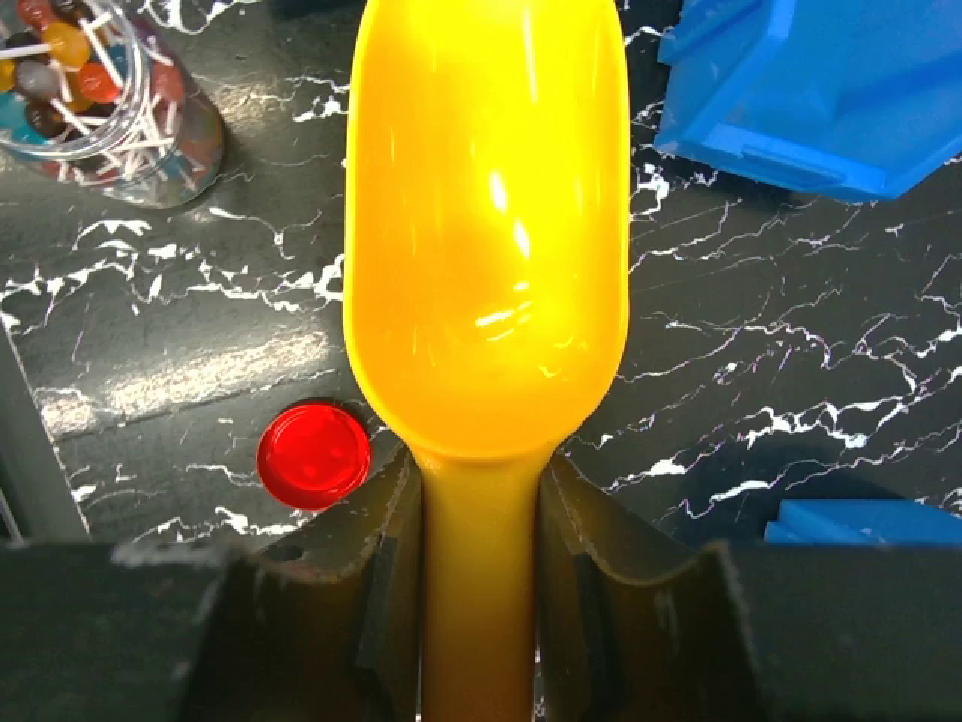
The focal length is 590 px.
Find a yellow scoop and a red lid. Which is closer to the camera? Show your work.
Yellow scoop: pixel (486, 266), depth ~ 12.3 cm
Red lid: pixel (311, 450), depth ~ 35.1 cm
Compare the depths: 12.3 < 35.1
Answer: yellow scoop
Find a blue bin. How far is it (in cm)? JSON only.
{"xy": [813, 97], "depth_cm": 39.2}
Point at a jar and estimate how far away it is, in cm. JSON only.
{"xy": [111, 119], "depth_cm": 21.9}
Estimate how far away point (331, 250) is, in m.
0.340
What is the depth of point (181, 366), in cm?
33.1
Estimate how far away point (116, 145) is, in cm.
22.4
